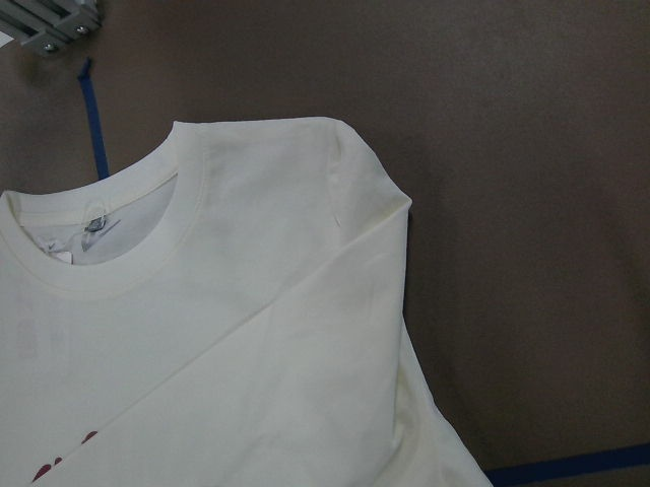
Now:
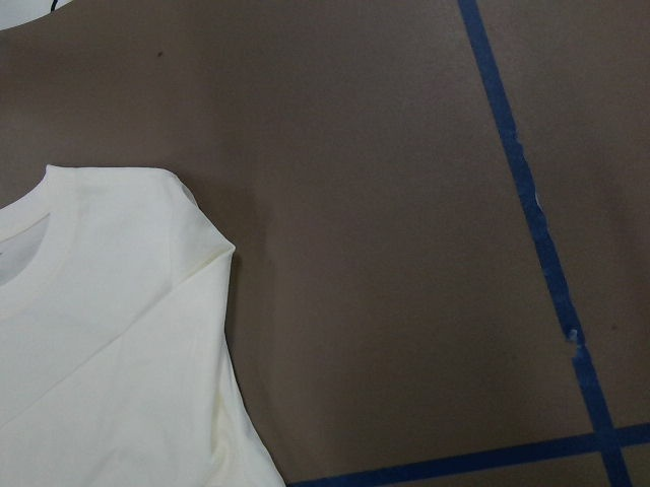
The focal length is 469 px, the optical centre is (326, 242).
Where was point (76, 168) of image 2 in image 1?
[209, 124]
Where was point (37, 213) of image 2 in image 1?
[161, 175]
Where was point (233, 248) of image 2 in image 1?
[409, 200]
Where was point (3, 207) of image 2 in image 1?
[121, 170]
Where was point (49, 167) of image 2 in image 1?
[176, 124]
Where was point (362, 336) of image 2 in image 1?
[573, 298]
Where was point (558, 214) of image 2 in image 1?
out of view
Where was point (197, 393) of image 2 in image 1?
[369, 367]
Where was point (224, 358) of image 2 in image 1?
[403, 326]
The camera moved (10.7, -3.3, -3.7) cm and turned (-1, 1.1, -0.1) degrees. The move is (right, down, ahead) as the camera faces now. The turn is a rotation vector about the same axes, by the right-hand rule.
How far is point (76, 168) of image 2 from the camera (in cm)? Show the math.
Same point in image 1: (209, 124)
Lens distortion: small
Without the rotation = (209, 124) rotated by (1, -1.1, 0.1) degrees = (199, 114)
Disparity in x = 199 - 76 = 123 px
Pixels from centre = 199 - 326 = -127 px
Depth = (focal length * move right - pixels from centre * move ahead) / disparity = (469 * 10.7 - (-127) * (-3.7)) / 123 = (5018.3 - 469.9) / 123 = 4548.4 / 123 = 37.0 cm
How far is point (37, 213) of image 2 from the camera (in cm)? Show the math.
Same point in image 1: (161, 175)
Lens distortion: small
Without the rotation = (161, 175) rotated by (1, -1.1, 0.1) degrees = (150, 166)
Disparity in x = 150 - 37 = 113 px
Pixels from centre = 150 - 326 = -176 px
Depth = (focal length * move right - pixels from centre * move ahead) / disparity = (469 * 10.7 - (-176) * (-3.7)) / 113 = (5018.3 - 651.2) / 113 = 4367.1 / 113 = 38.6 cm
